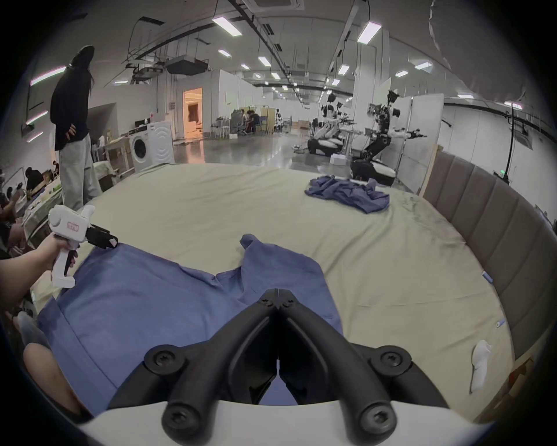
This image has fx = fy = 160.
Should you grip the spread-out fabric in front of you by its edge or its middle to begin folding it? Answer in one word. Edge
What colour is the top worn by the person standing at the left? Black
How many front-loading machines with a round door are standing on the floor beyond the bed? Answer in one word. One
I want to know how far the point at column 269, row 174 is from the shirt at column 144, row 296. 740 mm
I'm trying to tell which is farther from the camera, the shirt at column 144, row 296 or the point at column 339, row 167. the point at column 339, row 167
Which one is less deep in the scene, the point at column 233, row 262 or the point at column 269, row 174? the point at column 233, row 262
